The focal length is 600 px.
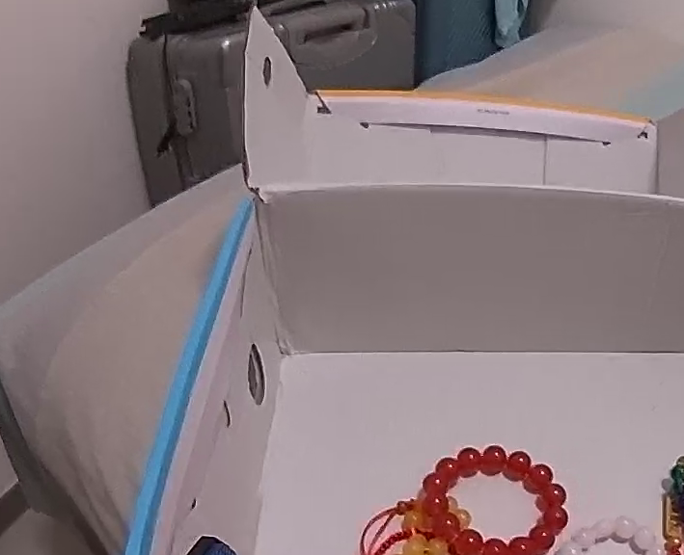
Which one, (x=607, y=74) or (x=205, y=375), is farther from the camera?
(x=607, y=74)

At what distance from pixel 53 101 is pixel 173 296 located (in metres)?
0.564

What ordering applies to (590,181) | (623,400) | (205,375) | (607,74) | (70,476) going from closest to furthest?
(205,375)
(623,400)
(70,476)
(590,181)
(607,74)

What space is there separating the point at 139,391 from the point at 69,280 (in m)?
0.199

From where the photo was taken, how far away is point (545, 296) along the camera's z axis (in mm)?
350

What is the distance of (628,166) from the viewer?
0.525 meters

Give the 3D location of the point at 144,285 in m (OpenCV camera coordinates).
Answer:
(-0.162, 0.002, 0.468)

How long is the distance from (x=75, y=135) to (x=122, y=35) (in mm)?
171

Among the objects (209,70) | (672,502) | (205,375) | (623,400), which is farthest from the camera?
(209,70)

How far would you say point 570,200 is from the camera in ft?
1.027

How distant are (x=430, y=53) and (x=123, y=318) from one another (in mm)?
830

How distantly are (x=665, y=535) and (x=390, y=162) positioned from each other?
39.5 centimetres

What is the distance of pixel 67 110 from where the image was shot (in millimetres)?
832

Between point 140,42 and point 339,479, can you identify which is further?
point 140,42

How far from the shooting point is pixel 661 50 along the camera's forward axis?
1.082 m

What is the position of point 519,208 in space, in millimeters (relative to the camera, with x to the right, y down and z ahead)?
(97, -40, 319)

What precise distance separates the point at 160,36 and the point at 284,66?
1.589ft

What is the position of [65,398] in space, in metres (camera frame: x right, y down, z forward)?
(-0.213, 0.080, 0.408)

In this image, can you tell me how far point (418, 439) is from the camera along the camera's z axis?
32.4cm

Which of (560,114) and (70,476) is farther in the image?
(560,114)

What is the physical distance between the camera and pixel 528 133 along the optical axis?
0.532 m

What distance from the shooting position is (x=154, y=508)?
6.78 inches

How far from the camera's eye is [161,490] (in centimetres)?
17.8
